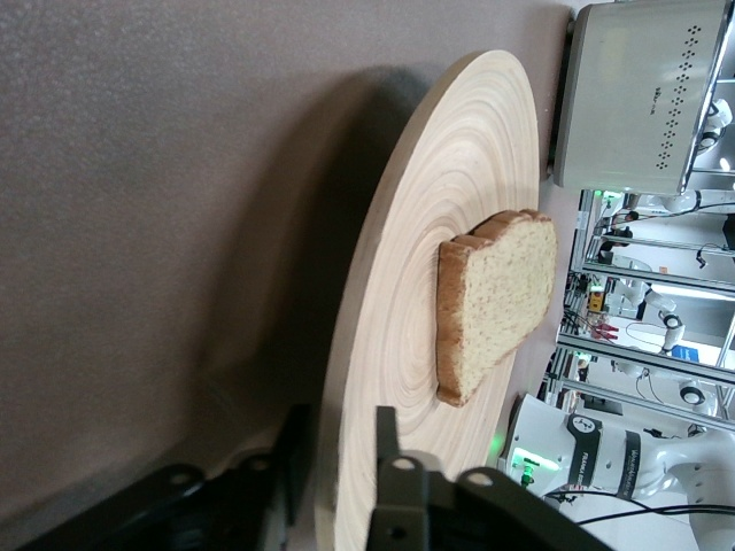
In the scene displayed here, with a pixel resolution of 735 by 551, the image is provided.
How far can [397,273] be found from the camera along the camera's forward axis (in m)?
0.208

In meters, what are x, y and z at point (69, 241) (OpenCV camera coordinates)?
(-0.067, -0.009, 0.098)

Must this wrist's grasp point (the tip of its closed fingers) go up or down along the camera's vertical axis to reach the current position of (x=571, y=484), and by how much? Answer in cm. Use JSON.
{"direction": "down", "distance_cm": 30.3}

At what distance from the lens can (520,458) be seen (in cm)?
80.0

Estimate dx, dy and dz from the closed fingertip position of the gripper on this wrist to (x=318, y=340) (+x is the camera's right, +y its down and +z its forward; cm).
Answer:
(-1.2, -3.6, 2.8)

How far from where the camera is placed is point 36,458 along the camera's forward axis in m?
0.100

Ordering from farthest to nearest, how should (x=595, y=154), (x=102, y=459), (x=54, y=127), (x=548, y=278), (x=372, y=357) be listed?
(x=595, y=154)
(x=548, y=278)
(x=372, y=357)
(x=102, y=459)
(x=54, y=127)

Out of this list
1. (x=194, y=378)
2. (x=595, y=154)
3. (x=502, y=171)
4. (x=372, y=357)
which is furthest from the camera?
(x=595, y=154)

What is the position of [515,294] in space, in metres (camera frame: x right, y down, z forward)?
(0.107, 0.010, 0.331)

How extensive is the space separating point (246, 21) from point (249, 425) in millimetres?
134

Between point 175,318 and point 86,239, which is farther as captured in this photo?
point 175,318

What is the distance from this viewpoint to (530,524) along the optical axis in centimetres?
9.3

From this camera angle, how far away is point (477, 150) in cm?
25.5

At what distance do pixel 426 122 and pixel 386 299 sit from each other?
82mm

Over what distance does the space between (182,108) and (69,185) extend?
1.41 inches

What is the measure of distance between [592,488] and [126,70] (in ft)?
2.976

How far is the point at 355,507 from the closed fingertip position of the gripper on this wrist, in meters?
0.047

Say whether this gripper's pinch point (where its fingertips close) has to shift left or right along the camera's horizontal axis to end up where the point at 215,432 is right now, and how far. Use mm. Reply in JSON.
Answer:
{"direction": "left", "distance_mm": 42}

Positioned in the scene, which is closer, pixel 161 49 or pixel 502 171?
pixel 161 49

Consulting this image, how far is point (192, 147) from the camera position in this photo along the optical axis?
122 millimetres

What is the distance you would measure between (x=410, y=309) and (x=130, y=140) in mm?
167

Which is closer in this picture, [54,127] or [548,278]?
[54,127]

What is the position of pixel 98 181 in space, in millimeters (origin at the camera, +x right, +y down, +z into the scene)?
(-63, -23, 101)

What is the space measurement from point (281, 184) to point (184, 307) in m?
0.054

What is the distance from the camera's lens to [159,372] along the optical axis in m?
0.126

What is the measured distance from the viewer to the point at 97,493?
4.55 inches

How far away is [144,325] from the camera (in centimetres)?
11.9
